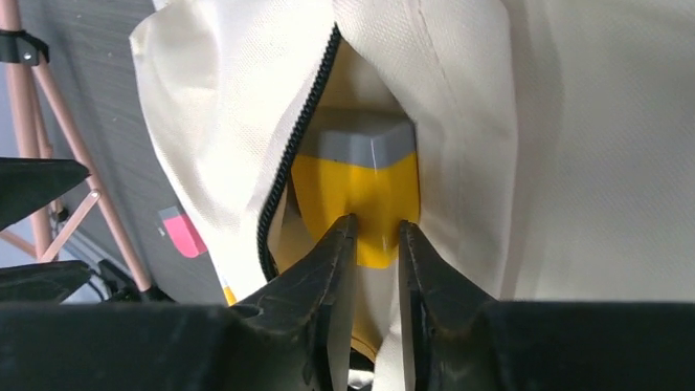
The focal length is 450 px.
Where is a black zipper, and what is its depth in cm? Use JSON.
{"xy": [283, 173], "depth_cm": 12.7}
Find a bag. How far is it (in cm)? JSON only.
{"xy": [593, 56], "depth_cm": 9.8}
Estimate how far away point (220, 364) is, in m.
0.036
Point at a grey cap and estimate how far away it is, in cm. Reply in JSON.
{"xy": [359, 138], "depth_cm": 12.7}
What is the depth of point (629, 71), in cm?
9.5
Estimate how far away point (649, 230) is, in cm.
10.6
